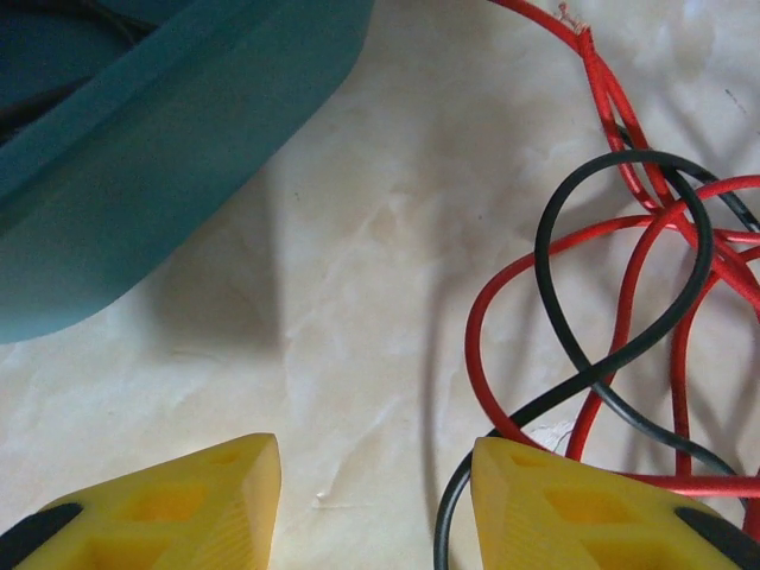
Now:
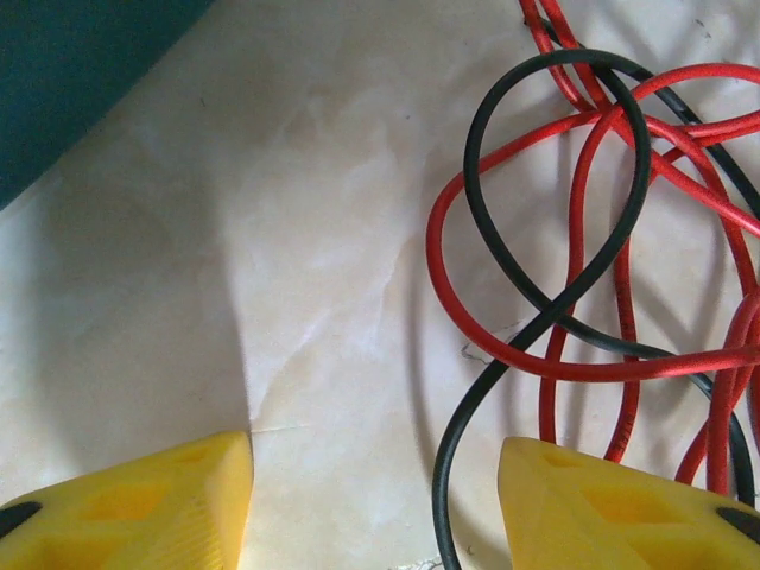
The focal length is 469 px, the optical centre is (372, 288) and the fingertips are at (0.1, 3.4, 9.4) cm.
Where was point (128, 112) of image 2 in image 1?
[234, 204]
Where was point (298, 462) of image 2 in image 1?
[363, 539]
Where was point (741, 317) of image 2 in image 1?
out of view
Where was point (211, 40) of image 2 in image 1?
[309, 140]
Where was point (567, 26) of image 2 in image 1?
[641, 133]
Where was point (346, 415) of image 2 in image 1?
[409, 496]
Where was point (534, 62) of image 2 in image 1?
[605, 159]
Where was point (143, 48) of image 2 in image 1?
[254, 149]
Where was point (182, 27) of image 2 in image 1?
[290, 131]
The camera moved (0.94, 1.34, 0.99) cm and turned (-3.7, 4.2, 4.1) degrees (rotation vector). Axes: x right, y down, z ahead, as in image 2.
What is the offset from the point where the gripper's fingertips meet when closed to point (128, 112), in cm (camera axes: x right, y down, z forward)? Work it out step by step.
In image 1: (234, 204)
Lens distortion: small
Without the rotation = (234, 204) rotated by (3.7, -4.2, -4.1) degrees = (187, 182)
Shift in y = 182 - 112 = 70 px
Pixels from centre = 182 - 288 = -106 px
Depth = (focal length × move down - pixels from centre × move ahead) / shift = (469 × 1.34 - (-106) × 0.99) / 70 = (628.46 - (-104.94)) / 70 = 733.4 / 70 = 10.5 cm
Right of the camera = (x - centre x) × depth / focal length = (128 - 372) × 10.5 / 469 = -5.5 cm
Down from the camera = (y - centre y) × depth / focal length = (112 - 288) × 10.5 / 469 = -3.9 cm
From the fingertips = (right, down, depth) - fingertips = (-5.5, -3.9, 10.5) - (0.1, 3.4, 9.4) = (-5.6, -7.3, 1.1) cm
If I closed now, would that point be between the fingertips? no
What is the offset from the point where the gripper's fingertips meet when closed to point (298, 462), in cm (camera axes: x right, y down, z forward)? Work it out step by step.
In image 1: (363, 539)
Lens distortion: small
Without the rotation = (363, 539) rotated by (3.7, -4.2, -4.1) degrees = (346, 503)
Shift in x = 346 - 298 = 48 px
Pixels from centre = 346 - 372 = -26 px
Depth = (focal length × move right - pixels from centre × move ahead) / shift = (469 × 0.94 - (-26) × 0.99) / 48 = (440.86 - (-25.74)) / 48 = 466.6 / 48 = 9.7 cm
Right of the camera = (x - centre x) × depth / focal length = (298 - 372) × 9.7 / 469 = -1.5 cm
Down from the camera = (y - centre y) × depth / focal length = (462 - 288) × 9.7 / 469 = 3.6 cm
From the fingertips = (right, down, depth) - fingertips = (-1.5, 3.6, 9.7) - (0.1, 3.4, 9.4) = (-1.6, 0.2, 0.3) cm
If I closed now, would that point be between the fingertips? yes
